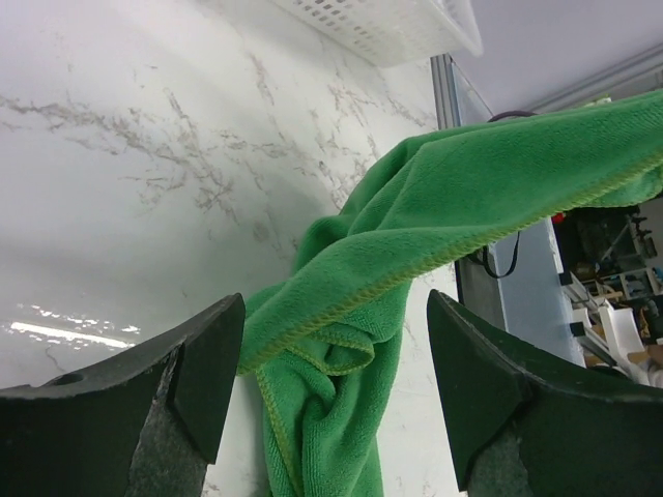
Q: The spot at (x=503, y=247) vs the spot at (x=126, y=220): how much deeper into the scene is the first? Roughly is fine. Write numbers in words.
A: forty-four centimetres
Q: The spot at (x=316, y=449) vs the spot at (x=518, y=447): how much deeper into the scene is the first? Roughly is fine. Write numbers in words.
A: thirteen centimetres
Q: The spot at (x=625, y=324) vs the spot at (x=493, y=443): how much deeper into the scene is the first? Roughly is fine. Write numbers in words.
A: ninety-four centimetres
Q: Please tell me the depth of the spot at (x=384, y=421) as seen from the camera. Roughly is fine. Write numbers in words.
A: thirty centimetres
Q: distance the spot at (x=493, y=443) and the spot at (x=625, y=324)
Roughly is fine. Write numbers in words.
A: one hundred eighteen centimetres
